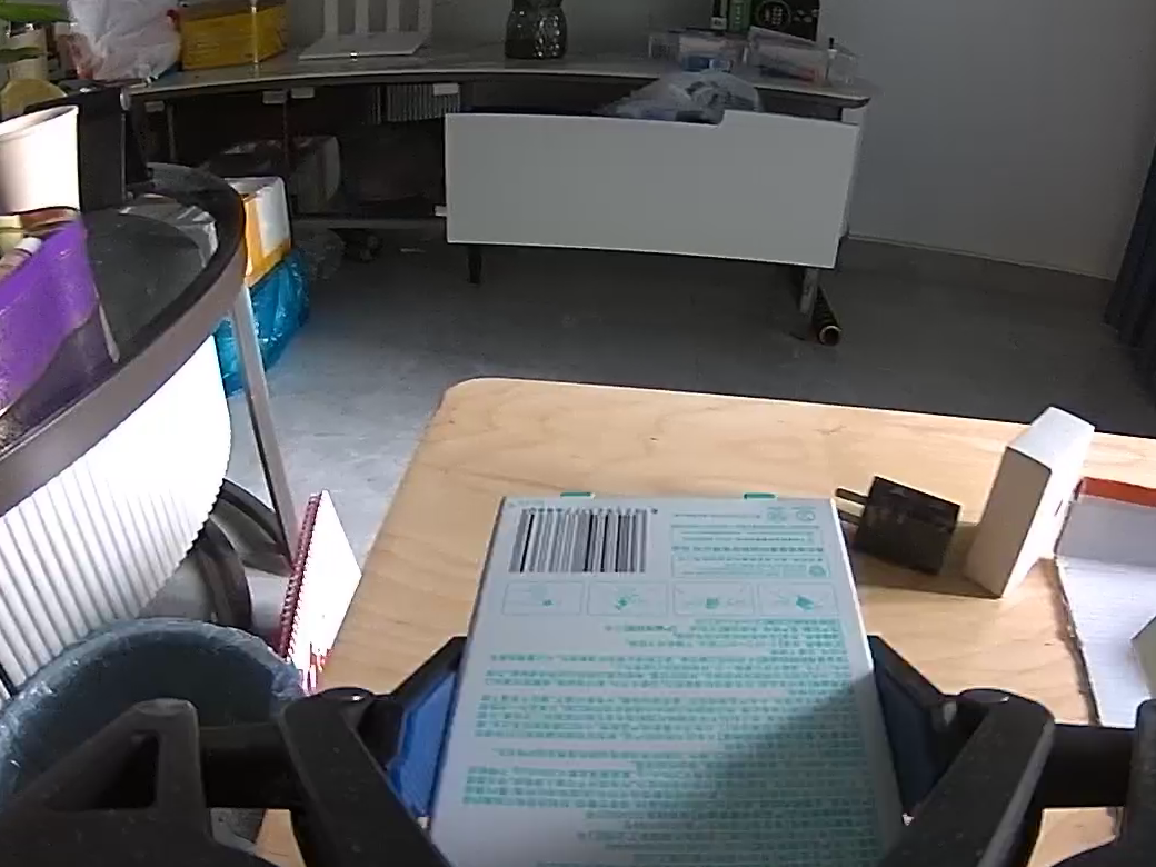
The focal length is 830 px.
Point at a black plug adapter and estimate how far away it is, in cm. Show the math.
Pixel: (899, 522)
Edges: (881, 559), (905, 485)
Span in pixels = √((905 - 881)² + (559 - 485)²) = 78 px
Physical span ≈ 3.7 cm
Distance = focal length · physical span / span in pixels = 830 · 3.7 / 78 = 39.4 cm
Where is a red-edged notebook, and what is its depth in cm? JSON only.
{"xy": [321, 584], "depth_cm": 63.9}
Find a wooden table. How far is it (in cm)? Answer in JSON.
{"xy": [627, 439], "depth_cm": 44.8}
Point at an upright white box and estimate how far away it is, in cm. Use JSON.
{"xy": [1027, 500], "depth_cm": 33.5}
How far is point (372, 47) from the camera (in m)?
1.26
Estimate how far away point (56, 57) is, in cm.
108.7
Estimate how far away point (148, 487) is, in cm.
48.2
